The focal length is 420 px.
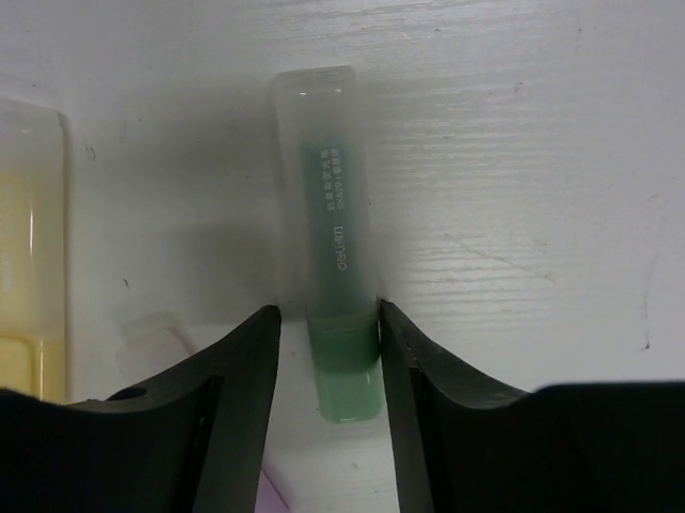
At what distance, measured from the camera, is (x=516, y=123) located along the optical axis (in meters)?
0.129

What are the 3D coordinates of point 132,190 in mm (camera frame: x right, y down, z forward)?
(-68, -22, 134)

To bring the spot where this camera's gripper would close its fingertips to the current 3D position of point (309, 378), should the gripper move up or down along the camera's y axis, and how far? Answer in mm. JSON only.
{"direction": "down", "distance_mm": 28}

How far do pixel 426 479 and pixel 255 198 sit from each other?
0.327 ft

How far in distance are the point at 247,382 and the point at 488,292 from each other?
95 mm

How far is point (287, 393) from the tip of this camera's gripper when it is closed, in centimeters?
4.5

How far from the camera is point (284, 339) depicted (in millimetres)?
159

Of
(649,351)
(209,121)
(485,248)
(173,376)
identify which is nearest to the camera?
(173,376)

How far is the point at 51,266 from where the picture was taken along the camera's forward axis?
14.1cm

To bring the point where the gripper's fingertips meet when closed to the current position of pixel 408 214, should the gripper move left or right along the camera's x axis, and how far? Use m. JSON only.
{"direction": "right", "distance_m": 0.026}

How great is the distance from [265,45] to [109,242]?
0.082 meters

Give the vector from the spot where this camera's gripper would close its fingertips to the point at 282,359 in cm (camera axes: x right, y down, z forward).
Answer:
(-1.9, 1.9, 1.4)

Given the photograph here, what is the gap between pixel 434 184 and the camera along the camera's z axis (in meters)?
0.137

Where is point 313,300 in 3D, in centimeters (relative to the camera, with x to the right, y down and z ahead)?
(-1.1, 1.4, 14.2)

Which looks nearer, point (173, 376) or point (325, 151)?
point (173, 376)

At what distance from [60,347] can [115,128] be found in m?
0.081

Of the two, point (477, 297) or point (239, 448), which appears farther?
point (477, 297)

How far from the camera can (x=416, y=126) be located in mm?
129

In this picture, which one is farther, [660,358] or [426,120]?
[660,358]

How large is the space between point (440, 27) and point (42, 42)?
0.111 metres

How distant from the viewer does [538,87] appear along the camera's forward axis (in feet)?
0.410

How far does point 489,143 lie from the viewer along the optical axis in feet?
0.432

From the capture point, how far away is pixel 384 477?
193 millimetres

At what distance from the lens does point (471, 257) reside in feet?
0.484

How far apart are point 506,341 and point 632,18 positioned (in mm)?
111

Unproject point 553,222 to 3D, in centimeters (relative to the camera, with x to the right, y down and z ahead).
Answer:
(7.1, -1.3, 14.3)

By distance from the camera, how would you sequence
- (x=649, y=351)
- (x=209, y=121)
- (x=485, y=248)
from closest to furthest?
(x=209, y=121) → (x=485, y=248) → (x=649, y=351)
